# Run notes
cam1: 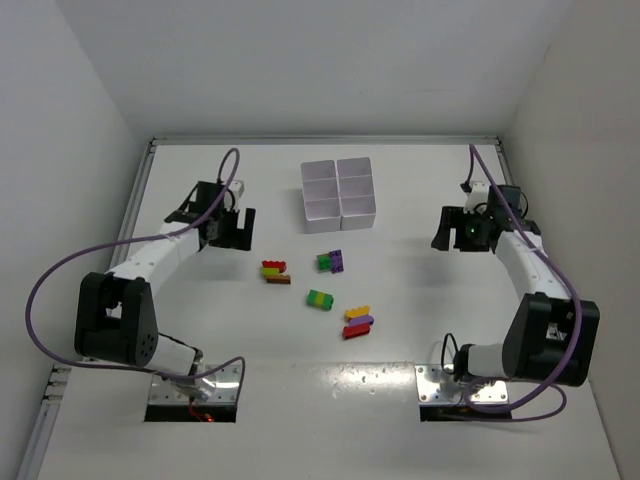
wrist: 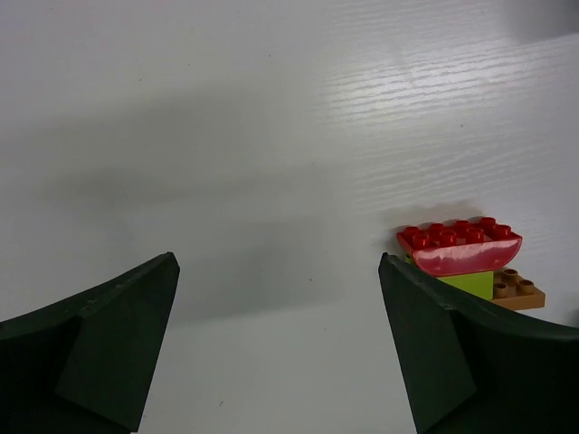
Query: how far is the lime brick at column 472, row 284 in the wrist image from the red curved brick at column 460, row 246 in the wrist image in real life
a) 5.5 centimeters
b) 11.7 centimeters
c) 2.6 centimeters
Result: c)
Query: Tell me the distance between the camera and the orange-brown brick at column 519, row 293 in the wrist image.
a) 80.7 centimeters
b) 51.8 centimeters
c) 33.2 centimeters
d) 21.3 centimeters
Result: d)
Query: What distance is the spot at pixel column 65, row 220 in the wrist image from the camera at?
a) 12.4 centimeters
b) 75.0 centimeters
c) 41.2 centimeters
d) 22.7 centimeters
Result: d)
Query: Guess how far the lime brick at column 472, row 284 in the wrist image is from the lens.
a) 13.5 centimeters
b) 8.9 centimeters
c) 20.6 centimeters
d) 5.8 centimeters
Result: c)
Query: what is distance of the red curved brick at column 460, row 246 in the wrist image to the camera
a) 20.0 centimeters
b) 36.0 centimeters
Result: a)
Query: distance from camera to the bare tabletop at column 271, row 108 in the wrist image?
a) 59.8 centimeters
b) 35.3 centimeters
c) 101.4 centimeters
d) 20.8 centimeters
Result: d)
